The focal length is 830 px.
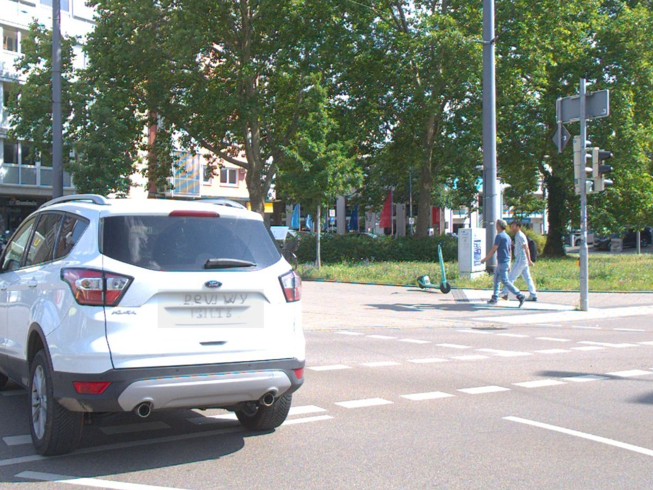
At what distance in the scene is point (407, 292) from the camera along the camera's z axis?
1937 cm

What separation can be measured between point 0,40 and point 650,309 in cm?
3452

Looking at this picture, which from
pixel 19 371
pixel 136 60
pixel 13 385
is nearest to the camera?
pixel 19 371

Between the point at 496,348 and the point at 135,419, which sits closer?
the point at 135,419

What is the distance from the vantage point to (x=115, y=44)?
112ft

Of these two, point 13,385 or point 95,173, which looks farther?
point 95,173

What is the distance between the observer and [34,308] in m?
5.79

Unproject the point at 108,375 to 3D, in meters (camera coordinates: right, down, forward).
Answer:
(-1.25, 0.71, 4.73)

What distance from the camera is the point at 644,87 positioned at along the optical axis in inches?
1490

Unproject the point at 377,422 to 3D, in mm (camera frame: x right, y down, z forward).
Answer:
(402, 1331, 6607)

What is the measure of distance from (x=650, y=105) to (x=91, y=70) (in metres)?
26.1

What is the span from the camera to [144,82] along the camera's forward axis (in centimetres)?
4143

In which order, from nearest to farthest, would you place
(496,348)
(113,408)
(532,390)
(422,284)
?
(113,408)
(532,390)
(496,348)
(422,284)

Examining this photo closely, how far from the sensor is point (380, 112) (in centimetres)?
3592

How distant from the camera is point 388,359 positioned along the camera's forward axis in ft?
32.4

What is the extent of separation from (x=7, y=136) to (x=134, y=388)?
107ft

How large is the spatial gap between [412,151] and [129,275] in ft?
119

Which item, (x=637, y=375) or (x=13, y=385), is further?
(x=637, y=375)

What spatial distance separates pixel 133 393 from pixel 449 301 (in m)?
13.6

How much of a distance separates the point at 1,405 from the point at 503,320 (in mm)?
10028

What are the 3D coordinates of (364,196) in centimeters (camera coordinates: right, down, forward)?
(202, -246, 4439)

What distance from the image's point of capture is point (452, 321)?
14.8 metres

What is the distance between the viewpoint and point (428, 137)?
40.0m
